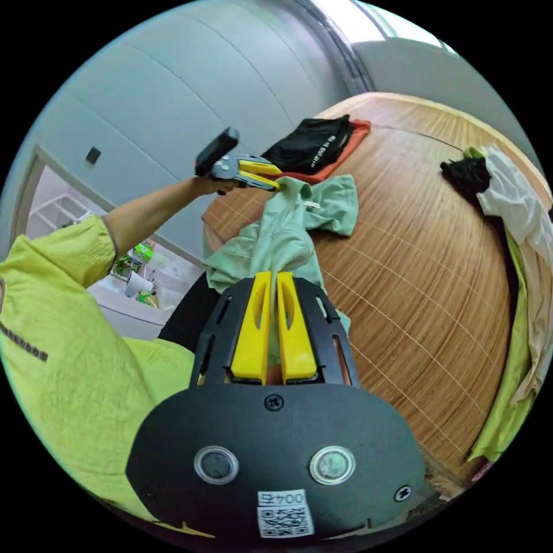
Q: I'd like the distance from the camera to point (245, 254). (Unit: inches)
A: 14.4
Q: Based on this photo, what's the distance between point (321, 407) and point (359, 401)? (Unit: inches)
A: 0.5
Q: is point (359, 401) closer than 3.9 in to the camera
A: Yes
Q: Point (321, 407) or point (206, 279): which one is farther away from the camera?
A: point (206, 279)
